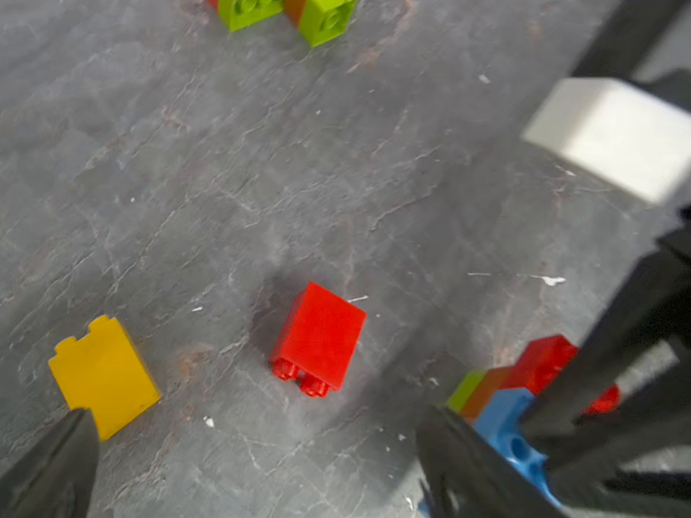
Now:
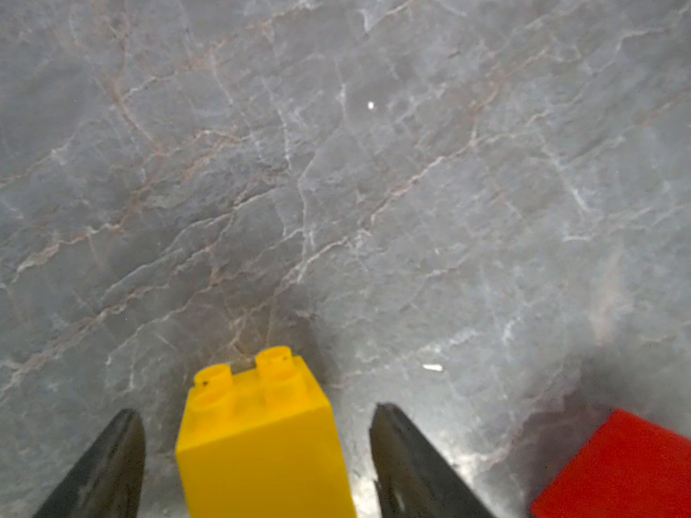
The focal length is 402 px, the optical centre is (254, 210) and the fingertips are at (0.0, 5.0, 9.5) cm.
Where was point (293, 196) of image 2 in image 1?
[103, 252]
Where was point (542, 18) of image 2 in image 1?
[204, 138]
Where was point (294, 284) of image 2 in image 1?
[114, 293]
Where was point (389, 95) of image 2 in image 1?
[140, 192]
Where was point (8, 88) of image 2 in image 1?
out of view
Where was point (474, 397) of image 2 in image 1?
[223, 316]
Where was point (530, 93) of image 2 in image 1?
[209, 170]
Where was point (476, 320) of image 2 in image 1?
[213, 279]
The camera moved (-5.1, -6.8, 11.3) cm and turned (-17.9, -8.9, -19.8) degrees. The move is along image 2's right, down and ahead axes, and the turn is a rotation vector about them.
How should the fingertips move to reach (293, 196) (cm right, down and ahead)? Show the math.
Same point in image 1: (103, 252)
Lens distortion: small
Without the rotation = (103, 252) rotated by (17.9, 8.9, 19.8) degrees = (183, 85)
Disparity in y = 85 - 196 = -111 px
Pixels from centre = 85 - 210 = -125 px
Depth = (focal length * move down - pixels from centre * move ahead) / disparity = (402 * (-6.8) - (-125) * 11.3) / (-111) = (-2733.6 - (-1412.5)) / (-111) = -1321.1 / (-111) = 11.9 cm
Right of the camera = (x - centre x) * depth / focal length = (293 - 254) * 11.9 / 402 = 1.2 cm
Down from the camera = (y - centre y) * depth / focal length = (196 - 210) * 11.9 / 402 = -0.4 cm
From the fingertips = (right, down, depth) - fingertips = (1.2, -0.4, 11.9) - (0.0, 5.0, 9.5) = (1.2, -5.4, 2.4) cm
Between the fingers? no
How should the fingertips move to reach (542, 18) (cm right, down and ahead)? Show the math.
Same point in image 1: (204, 138)
Lens distortion: small
Without the rotation = (204, 138) rotated by (17.9, 8.9, 19.8) degrees = (318, -5)
Disparity in x = 318 - 542 = -224 px
Pixels from centre = 318 - 254 = 64 px
Depth = (focal length * move right - pixels from centre * move ahead) / disparity = (402 * (-5.1) - 64 * 11.3) / (-224) = (-2050.2 - 723.2) / (-224) = -2773.4 / (-224) = 12.4 cm
Right of the camera ≈ 8.9 cm
Down from the camera ≈ -5.6 cm
From the fingertips = (right, down, depth) - fingertips = (8.9, -5.6, 12.4) - (0.0, 5.0, 9.5) = (8.9, -10.6, 2.9) cm
Between the fingers? no
